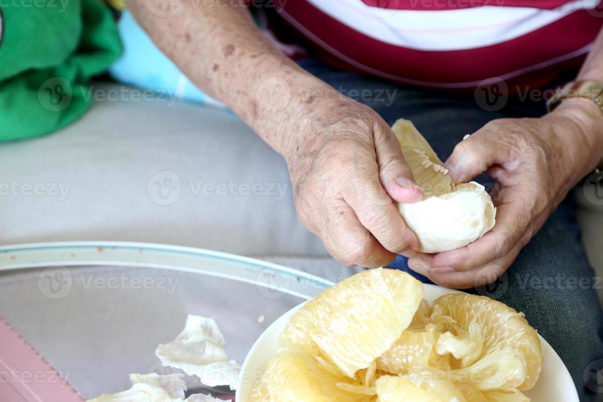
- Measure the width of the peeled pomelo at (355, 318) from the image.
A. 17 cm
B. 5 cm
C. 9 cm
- B
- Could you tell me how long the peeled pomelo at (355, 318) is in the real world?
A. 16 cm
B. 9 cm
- B
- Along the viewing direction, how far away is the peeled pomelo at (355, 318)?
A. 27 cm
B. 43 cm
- B
